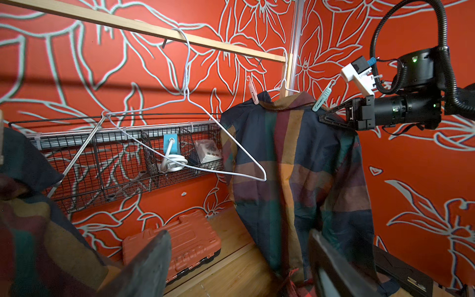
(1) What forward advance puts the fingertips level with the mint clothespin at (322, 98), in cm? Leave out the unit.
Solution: 36
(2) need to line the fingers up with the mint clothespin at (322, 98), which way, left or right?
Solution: right
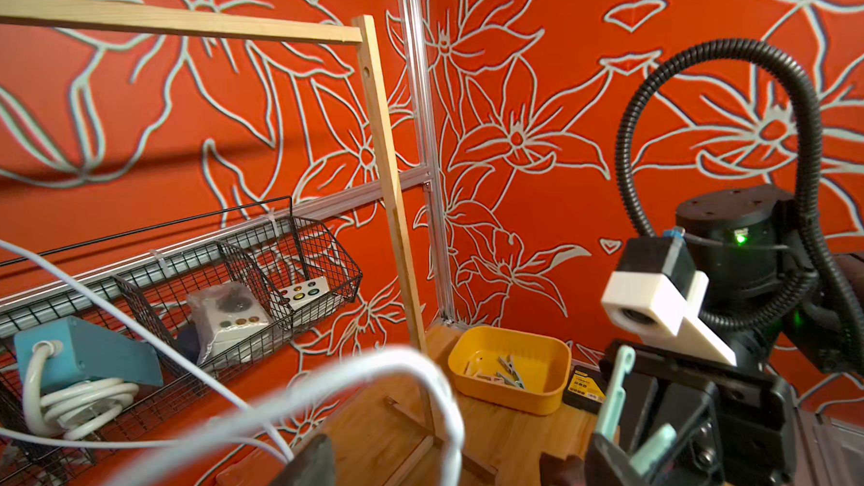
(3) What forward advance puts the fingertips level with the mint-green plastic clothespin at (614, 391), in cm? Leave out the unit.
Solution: 7
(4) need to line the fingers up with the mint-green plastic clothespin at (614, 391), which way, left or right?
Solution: right
